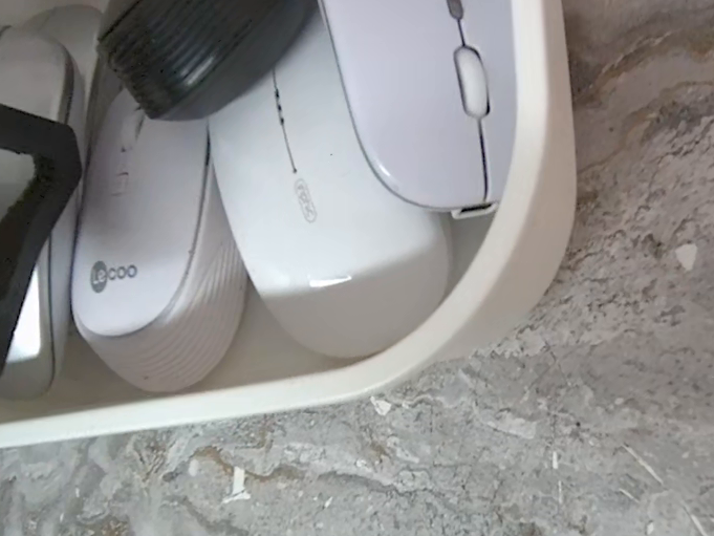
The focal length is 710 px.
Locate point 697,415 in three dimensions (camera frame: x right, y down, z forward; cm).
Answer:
(8.4, 3.4, 15.9)

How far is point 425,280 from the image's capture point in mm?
189

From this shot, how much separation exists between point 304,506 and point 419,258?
0.087 meters

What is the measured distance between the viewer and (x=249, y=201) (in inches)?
8.14

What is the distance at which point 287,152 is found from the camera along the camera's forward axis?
20.4 centimetres

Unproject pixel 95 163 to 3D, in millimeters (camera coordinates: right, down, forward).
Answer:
(-79, -29, 245)

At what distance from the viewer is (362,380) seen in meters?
0.138

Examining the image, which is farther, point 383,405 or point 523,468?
point 383,405

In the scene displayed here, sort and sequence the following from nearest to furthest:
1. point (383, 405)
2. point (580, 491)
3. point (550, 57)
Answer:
1. point (550, 57)
2. point (580, 491)
3. point (383, 405)

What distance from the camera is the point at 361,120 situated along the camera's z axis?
17.7 centimetres

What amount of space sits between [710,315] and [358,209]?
0.094m

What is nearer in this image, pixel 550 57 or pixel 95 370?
pixel 550 57

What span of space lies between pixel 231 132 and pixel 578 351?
0.374 feet

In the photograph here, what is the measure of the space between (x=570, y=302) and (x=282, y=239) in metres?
0.080

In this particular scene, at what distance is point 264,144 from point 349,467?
0.091m

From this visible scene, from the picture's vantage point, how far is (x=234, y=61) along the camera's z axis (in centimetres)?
19.2

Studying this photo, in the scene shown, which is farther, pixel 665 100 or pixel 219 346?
pixel 219 346

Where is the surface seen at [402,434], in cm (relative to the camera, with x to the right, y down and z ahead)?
(1.4, 4.6, 20.5)

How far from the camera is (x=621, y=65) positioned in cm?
18.3

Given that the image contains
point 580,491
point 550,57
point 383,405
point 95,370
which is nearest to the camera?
point 550,57

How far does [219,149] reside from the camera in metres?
0.217

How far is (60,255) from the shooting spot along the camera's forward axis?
240 mm
